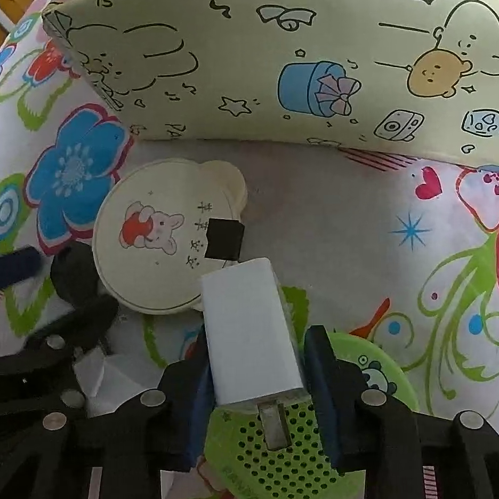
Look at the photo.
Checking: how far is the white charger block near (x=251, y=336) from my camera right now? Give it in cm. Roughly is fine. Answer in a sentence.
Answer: The distance from the camera to the white charger block near (x=251, y=336) is 9 centimeters.
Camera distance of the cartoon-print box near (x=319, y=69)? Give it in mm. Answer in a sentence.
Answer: The cartoon-print box near (x=319, y=69) lies at roughly 92 millimeters from the camera.
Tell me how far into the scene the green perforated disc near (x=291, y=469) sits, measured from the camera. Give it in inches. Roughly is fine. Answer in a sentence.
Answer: From where the picture was taken, the green perforated disc near (x=291, y=469) is about 5 inches away.
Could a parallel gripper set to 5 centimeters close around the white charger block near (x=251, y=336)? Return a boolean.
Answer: true
